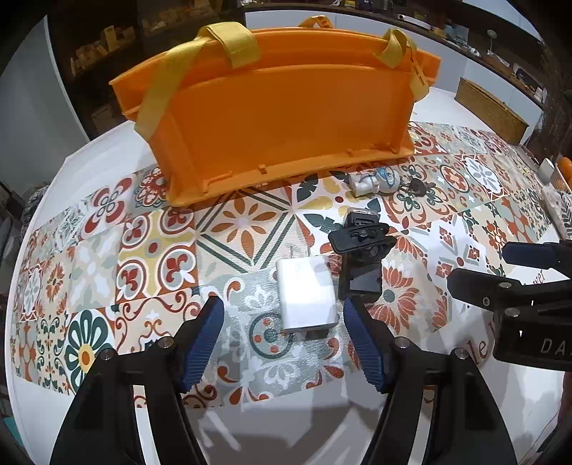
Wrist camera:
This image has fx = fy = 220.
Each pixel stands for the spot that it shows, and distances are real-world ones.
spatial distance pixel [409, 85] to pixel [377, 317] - 202 millimetres.
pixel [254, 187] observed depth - 214 millimetres.
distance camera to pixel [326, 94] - 145 millimetres.
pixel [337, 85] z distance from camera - 138 millimetres.
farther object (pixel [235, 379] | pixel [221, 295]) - Pixel [221, 295].
